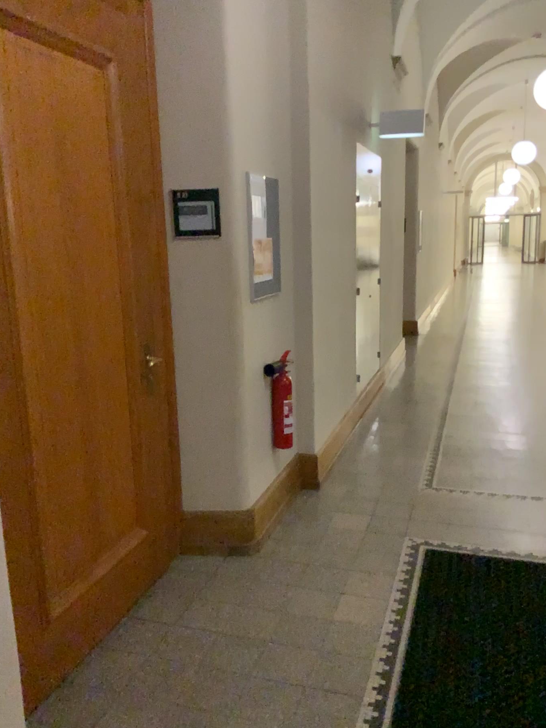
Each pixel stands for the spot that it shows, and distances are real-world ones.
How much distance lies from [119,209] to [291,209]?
1.33m

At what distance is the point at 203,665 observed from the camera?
91.1 inches

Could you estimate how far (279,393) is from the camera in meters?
3.39

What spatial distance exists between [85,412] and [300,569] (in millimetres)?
1273

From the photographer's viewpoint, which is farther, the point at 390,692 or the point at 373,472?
the point at 373,472

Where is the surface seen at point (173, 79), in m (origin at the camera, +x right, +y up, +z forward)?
(-0.43, 1.22, 2.71)

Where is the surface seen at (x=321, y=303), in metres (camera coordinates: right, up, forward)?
(0.30, 0.38, 3.96)

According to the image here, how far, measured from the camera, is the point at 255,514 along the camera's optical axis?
320 cm

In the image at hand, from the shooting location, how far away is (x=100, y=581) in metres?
2.49

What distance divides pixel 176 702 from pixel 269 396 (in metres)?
1.58

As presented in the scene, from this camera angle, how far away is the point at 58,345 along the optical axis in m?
2.18

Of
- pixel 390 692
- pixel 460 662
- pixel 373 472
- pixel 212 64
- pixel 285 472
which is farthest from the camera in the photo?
pixel 373 472

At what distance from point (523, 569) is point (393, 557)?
573 millimetres

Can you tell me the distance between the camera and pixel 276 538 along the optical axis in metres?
3.28

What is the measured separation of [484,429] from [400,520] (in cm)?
177

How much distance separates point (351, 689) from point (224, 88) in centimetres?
241

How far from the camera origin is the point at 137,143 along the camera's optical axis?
8.73 ft

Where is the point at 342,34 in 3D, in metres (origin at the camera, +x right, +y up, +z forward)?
(0.47, 2.25, 4.31)

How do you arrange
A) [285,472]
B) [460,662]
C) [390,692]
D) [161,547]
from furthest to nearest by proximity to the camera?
[285,472]
[161,547]
[460,662]
[390,692]

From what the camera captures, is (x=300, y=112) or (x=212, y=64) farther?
(x=300, y=112)

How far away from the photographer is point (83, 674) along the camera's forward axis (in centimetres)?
229

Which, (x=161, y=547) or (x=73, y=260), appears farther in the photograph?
(x=161, y=547)

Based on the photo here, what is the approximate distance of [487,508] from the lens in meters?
3.53
